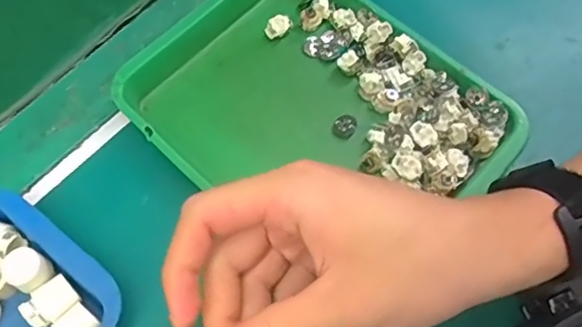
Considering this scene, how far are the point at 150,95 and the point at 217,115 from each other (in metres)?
0.045

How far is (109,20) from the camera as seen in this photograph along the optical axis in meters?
0.413

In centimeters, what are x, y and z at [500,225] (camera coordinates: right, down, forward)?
(9.1, 2.7, 25.0)

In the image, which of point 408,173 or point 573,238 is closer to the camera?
point 573,238

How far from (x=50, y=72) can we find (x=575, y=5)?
365 mm

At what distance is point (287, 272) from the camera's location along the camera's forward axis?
0.279m

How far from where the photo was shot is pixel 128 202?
1.164ft

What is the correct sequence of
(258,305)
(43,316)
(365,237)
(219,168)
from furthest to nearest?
(219,168), (43,316), (258,305), (365,237)

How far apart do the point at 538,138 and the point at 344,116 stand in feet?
0.396

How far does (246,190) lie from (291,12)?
7.61 inches

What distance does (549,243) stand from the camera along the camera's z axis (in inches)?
9.67

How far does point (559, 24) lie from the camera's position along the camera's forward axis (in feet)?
1.256

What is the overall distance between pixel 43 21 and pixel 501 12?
323mm

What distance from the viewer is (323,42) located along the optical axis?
1.256 ft

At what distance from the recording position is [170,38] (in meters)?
0.373

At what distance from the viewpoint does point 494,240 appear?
24.6cm

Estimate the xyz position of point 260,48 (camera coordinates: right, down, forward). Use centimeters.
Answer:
(-2.1, -7.8, 38.6)

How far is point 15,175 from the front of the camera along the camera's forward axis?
0.363 m

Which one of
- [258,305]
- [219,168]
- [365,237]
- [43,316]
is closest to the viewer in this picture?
[365,237]

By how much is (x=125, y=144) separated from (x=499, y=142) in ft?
0.761

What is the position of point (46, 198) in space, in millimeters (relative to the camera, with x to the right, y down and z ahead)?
(-150, 21, 356)

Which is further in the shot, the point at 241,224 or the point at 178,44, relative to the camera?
the point at 178,44
